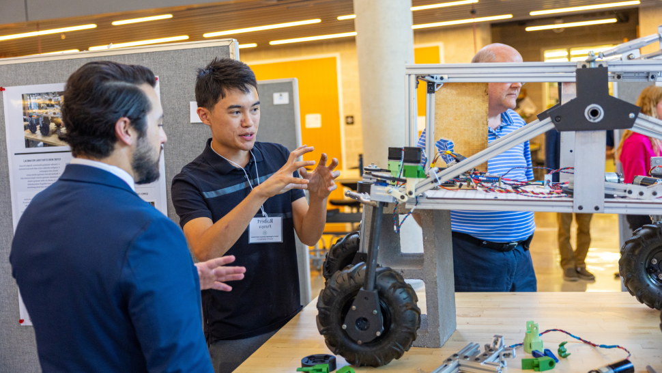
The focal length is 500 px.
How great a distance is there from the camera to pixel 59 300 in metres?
0.80

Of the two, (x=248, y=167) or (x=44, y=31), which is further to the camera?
(x=44, y=31)

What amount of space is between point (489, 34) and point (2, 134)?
22.6 ft

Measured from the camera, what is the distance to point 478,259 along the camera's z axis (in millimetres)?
1781

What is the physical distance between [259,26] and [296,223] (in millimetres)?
5731

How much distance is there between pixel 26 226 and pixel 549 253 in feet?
17.5

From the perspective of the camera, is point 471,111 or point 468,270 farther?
point 468,270

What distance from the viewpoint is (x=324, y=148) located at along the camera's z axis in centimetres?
801

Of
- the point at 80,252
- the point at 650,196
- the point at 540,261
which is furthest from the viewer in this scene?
the point at 540,261

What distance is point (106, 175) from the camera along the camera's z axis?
821 mm

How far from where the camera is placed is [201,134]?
2039 millimetres

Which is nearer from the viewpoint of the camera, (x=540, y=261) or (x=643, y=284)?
(x=643, y=284)

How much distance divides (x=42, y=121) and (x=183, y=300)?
1.71 m

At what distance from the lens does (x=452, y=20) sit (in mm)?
6840

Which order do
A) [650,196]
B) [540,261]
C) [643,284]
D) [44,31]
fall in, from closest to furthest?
[650,196], [643,284], [540,261], [44,31]

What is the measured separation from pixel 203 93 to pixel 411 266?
31.1 inches

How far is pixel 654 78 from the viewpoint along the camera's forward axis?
109 cm

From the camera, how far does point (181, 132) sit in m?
2.06

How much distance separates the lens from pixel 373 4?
11.3 ft

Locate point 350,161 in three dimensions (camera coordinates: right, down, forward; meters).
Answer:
(0.31, -0.39, 7.92)

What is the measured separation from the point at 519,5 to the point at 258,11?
3.29 meters

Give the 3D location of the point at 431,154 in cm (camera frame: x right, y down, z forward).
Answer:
(25, -8, 125)

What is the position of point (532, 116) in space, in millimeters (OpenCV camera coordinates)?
(3205, -1112, 7941)
